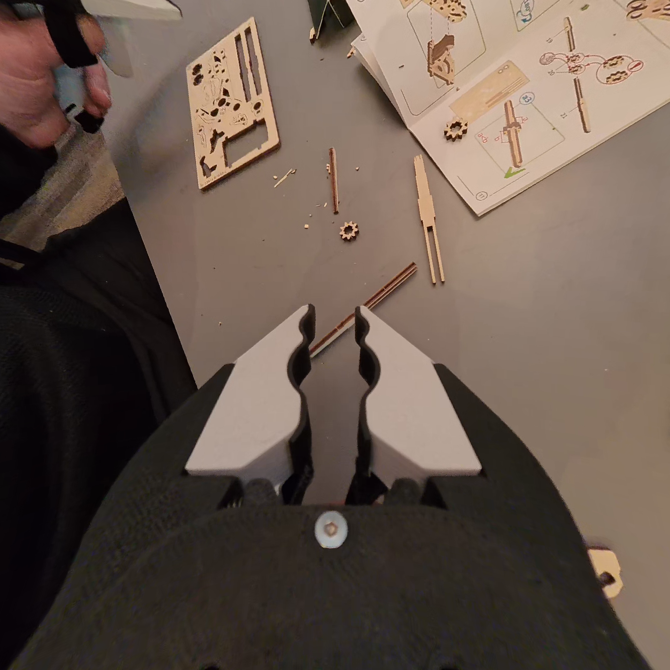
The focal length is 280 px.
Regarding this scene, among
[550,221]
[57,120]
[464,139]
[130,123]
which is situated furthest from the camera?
[130,123]

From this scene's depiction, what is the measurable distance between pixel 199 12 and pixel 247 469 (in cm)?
50.2

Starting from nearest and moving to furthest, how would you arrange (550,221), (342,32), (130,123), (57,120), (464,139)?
(550,221)
(464,139)
(342,32)
(57,120)
(130,123)

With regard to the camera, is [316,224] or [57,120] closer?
[316,224]

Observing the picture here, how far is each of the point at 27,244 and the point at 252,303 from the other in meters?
2.600

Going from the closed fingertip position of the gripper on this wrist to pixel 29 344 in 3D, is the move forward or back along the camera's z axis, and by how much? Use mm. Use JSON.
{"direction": "forward", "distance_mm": 49}

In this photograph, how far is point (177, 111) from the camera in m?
0.310

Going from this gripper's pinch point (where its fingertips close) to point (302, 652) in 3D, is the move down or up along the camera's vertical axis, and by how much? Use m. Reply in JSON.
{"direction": "down", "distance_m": 0.057}

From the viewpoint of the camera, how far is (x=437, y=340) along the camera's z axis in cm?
17.1

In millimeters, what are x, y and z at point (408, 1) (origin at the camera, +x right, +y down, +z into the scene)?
(45, -205, 173)

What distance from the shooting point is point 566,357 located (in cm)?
14.6

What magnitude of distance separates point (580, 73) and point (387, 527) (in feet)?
0.837

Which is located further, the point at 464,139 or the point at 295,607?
the point at 464,139

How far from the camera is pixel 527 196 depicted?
0.543 ft

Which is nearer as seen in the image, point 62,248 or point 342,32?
point 342,32

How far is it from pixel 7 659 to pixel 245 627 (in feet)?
0.797

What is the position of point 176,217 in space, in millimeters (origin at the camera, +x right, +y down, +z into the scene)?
(-158, -118, 281)

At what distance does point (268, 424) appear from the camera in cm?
7.3

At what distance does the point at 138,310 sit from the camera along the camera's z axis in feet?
0.922

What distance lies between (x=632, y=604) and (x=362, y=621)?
0.552 ft

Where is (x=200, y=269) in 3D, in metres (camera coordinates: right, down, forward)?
(-0.123, -0.060, 0.256)

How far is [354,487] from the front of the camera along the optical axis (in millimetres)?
174

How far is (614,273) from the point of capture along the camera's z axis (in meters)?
0.144

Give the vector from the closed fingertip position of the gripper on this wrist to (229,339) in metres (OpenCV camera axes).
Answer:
(-0.087, 0.019, 0.078)

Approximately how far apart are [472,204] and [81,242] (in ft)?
1.378

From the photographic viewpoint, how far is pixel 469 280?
170 millimetres

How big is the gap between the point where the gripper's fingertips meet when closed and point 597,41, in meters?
0.215
